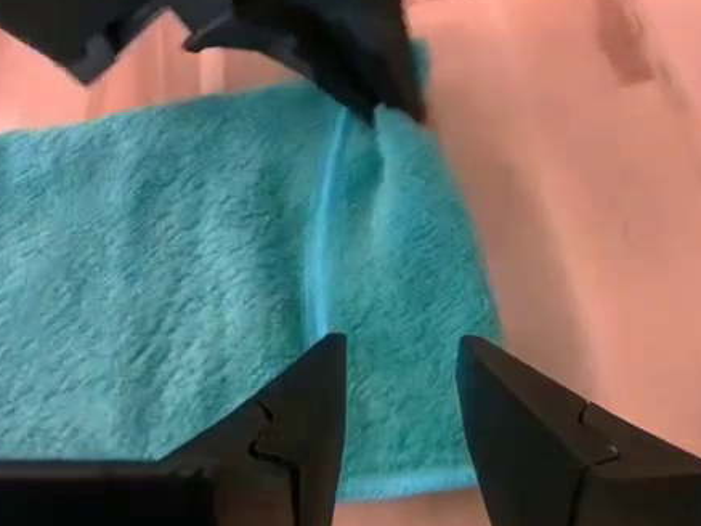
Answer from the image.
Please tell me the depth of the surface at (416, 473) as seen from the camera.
5.5 in
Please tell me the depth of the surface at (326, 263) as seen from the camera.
6.7 in
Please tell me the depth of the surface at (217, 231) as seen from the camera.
7.1 in
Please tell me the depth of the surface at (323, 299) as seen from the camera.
6.5 in
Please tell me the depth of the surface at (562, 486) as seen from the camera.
2.5 in
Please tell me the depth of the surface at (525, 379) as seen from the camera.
3.2 in
